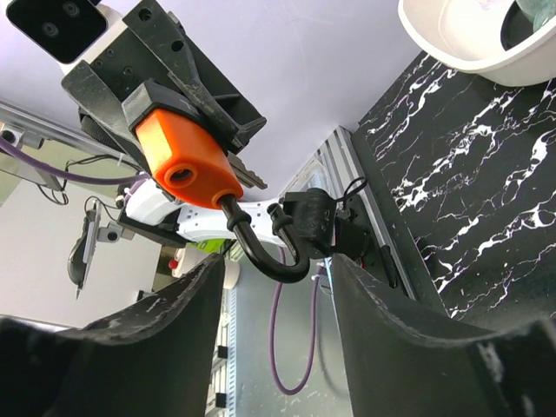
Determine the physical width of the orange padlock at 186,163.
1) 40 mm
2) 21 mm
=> 1
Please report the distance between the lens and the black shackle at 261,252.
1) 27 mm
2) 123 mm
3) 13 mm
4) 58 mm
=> 2
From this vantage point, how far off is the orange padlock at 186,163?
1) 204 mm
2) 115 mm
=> 2
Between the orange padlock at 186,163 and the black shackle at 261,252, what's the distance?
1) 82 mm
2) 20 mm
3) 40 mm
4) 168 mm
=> 3
